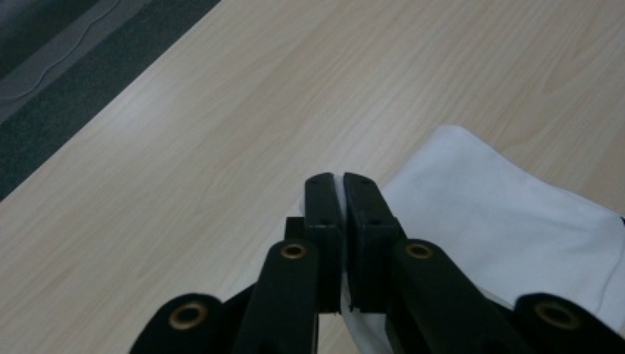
Prompt: How far is the cloth at [509, 221] from me, looking through this camera? [millimetres]
Response: 235 millimetres

Prompt: what is the distance from camera to the spot at pixel [491, 132] minus the distance to the spot at pixel [528, 252]
[millimetres]
Response: 58 millimetres

Prompt: Is the spot at pixel [431, 255] out past 30 millimetres from the camera? Return a boolean.
Response: true

Prompt: Roughly how far is the spot at pixel [199, 114] from the cloth at [509, 221] in the actual scene? [millimetres]
Response: 293 millimetres

Prompt: How far away does the spot at pixel [376, 109] sit from the point where this was shot? [millimetres]
Response: 304 millimetres

